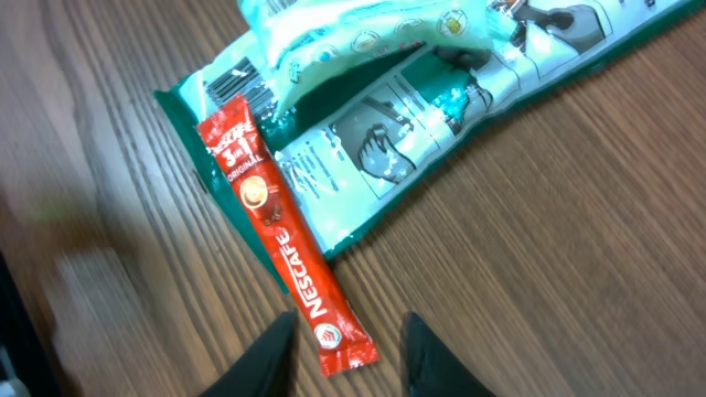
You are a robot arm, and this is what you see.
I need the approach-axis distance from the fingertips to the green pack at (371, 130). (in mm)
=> That'd be 109 millimetres.
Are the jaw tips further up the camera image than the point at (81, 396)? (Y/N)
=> Y.
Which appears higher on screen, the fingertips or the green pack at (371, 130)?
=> In the frame, the green pack at (371, 130) appears higher than the fingertips.
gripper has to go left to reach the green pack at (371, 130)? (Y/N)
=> N
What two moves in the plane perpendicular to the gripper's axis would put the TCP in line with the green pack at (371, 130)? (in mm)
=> It's 10 millimetres to the right and 26 millimetres up in the gripper's frame.
